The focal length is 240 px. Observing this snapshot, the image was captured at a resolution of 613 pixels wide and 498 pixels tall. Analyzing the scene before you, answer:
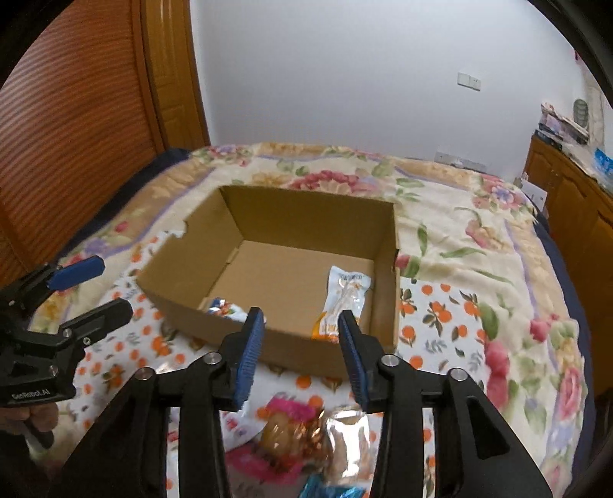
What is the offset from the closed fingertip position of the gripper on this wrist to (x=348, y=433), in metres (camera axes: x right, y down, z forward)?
(0.054, 0.168, 0.079)

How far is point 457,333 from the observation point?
295 millimetres

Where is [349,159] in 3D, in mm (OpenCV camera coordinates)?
(178, -337, 787)

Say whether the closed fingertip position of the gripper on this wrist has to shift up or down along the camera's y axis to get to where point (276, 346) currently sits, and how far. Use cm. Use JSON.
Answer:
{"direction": "down", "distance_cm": 5.9}

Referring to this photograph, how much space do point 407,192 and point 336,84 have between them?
112.6cm

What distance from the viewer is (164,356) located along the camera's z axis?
0.297 m

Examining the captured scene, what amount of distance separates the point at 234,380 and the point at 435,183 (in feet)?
2.713

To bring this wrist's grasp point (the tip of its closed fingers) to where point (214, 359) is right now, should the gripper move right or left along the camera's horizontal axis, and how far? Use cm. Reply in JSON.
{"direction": "left", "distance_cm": 3.3}

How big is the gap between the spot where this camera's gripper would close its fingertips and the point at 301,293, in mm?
250

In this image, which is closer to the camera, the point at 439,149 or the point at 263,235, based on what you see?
the point at 263,235

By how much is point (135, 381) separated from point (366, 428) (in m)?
0.259

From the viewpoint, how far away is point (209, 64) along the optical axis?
1.292m

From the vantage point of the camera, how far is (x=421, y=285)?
0.371m

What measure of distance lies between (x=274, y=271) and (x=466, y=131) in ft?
5.385

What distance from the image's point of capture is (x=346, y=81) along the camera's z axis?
1.226 metres

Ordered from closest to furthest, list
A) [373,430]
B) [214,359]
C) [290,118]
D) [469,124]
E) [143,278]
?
[214,359], [373,430], [143,278], [469,124], [290,118]

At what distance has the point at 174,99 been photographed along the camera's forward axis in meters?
1.263

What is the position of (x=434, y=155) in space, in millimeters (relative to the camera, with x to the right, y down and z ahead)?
(953, -698, 1377)

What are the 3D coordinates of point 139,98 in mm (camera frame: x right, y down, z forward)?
(-615, -594, 594)

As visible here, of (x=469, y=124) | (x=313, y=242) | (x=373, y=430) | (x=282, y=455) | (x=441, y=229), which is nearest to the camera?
(x=282, y=455)

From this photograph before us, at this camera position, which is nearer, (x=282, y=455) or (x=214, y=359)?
(x=214, y=359)

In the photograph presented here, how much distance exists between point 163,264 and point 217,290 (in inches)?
4.67

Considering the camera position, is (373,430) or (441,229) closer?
(373,430)

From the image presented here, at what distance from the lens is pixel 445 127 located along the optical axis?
1203mm

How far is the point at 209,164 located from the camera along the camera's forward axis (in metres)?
0.820

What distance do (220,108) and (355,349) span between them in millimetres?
2035

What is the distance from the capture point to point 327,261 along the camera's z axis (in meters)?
0.424
